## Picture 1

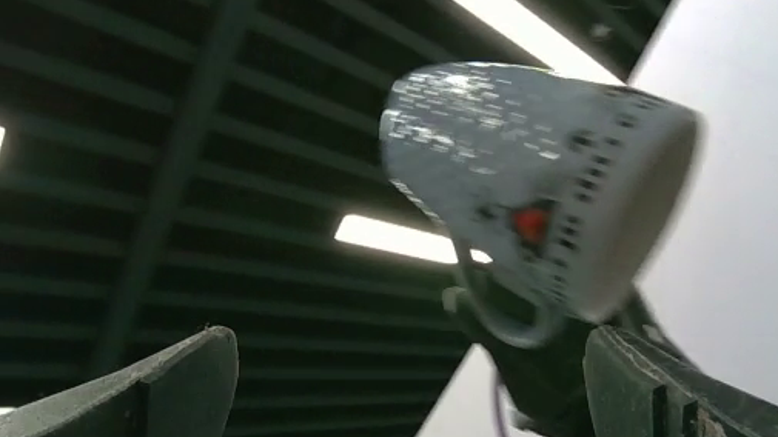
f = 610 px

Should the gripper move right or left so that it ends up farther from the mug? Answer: left
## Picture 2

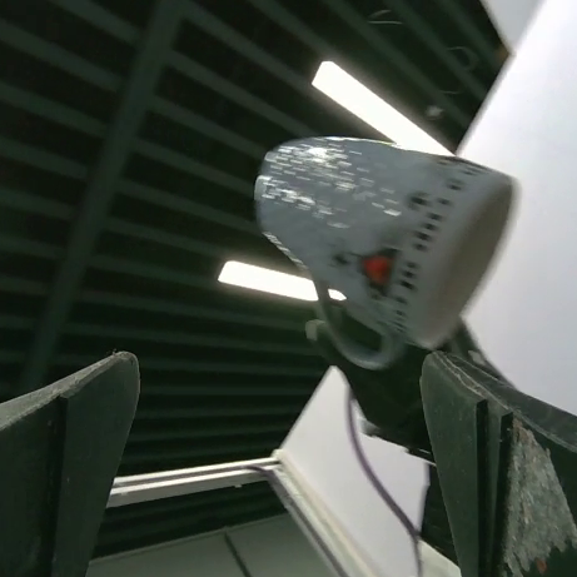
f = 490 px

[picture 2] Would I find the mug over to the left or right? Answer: right
